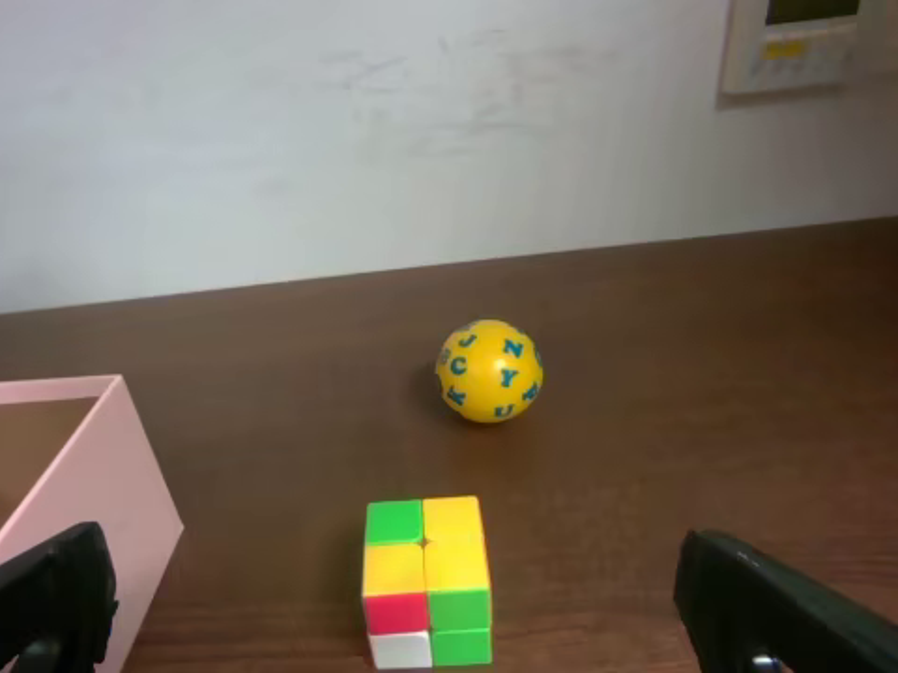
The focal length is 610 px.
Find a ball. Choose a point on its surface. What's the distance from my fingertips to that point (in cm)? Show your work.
Where the fingertips would meet: at (401, 557), depth ≈ 9.5 cm
Ball: at (489, 361), depth ≈ 35.6 cm
Forward = object depth - fingertip depth = 35.6 - 9.5 = 26.1 cm
Right of the fingertips ≈ 5.1 cm
Down from the fingertips ≈ -1.9 cm
Straight-line distance = sqrt(forward^2 + right^2 + down^2) = sqrt(26.1^2 + 5.1^2 + (-1.9)^2) = 26.7 cm
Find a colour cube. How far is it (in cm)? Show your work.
Pixel: (427, 578)
Opposite edges: (363, 586), (488, 579)
Size in pixels = sqrt((488 - 363)^2 + (586 - 579)^2) = 125 px
Actual size ≈ 4.8 cm
Depth = focal length * actual size / size in pixels = 610 * 4.8 / 125 = 23.4 cm
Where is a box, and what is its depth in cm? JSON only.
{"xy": [30, 455], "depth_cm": 30.2}
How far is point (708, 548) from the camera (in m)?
0.088
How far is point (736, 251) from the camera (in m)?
0.594
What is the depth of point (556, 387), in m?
0.423
